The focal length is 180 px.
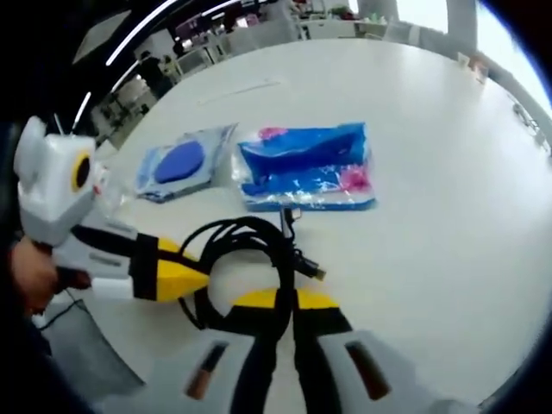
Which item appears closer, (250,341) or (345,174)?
(250,341)

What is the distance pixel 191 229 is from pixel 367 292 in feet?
0.625

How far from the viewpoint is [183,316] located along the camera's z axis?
5.56 inches

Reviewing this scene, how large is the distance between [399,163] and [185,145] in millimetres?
313

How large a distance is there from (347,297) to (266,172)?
141 mm

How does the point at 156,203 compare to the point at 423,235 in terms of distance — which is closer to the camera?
the point at 423,235

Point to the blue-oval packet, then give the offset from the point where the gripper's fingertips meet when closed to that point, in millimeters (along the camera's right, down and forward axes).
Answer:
(181, 164), offset (-168, -125, 111)

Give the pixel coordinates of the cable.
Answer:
[245, 250]

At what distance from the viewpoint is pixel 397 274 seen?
0.119m

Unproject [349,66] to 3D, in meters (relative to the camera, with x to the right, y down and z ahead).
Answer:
(0.157, -0.343, 0.310)

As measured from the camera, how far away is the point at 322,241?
0.488ft

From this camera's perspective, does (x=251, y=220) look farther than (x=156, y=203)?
No

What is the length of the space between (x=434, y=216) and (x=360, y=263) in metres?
0.090

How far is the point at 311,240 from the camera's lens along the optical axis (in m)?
0.152

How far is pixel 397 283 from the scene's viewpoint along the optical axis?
11.6 centimetres

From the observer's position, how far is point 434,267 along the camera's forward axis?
0.110 meters

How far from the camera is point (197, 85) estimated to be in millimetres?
522

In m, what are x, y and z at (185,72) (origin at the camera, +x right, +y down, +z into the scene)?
(-1.469, -2.052, 1.811)

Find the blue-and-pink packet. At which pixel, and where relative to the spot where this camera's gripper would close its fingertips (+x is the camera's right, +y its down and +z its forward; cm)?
(306, 167), offset (1.1, -9.7, 4.8)

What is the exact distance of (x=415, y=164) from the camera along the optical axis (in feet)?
0.521
